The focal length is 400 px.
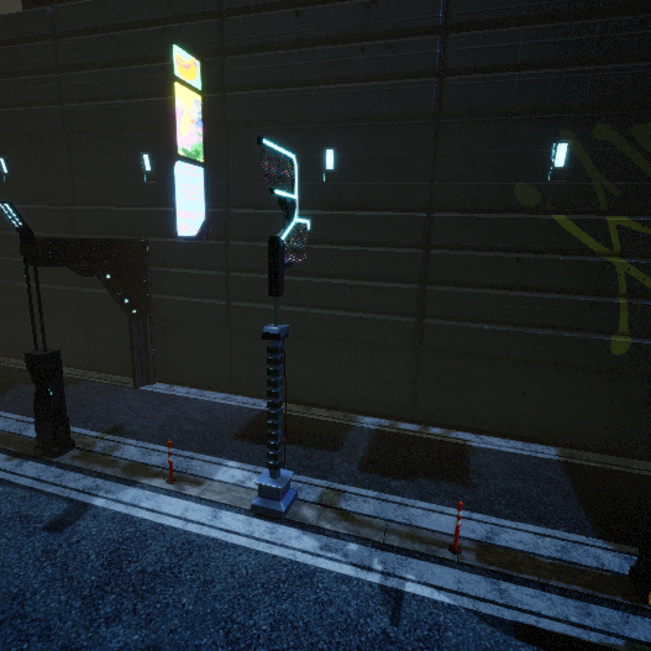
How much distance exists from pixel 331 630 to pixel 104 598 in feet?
10.8

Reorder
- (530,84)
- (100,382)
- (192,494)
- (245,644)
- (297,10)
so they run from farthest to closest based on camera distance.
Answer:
(100,382)
(297,10)
(530,84)
(192,494)
(245,644)

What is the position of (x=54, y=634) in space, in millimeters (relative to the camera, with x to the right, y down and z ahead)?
(-3536, 4038, 5268)

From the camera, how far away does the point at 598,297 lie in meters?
9.43

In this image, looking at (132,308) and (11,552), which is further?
(132,308)

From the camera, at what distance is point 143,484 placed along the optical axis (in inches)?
331

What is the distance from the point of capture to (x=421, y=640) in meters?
5.27

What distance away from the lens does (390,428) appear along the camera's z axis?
36.7 feet

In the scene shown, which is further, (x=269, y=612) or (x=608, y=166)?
(x=608, y=166)

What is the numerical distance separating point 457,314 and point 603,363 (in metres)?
3.65

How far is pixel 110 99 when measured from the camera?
12528 millimetres

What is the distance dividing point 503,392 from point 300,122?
9.25 m

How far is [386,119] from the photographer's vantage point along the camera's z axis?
10.2m

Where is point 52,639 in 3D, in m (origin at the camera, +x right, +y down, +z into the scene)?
(-3.53, 4.05, 5.20)

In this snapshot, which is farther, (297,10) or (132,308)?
(132,308)

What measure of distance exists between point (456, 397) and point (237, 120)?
999 cm

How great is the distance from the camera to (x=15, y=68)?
1323cm

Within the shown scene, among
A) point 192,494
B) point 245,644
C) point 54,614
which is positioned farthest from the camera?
point 192,494

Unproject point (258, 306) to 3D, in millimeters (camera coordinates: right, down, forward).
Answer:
(-2049, -577, 12222)

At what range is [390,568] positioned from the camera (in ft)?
21.0

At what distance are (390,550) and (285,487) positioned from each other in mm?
2217

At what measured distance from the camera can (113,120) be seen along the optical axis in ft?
41.0

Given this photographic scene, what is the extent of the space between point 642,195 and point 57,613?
1339cm
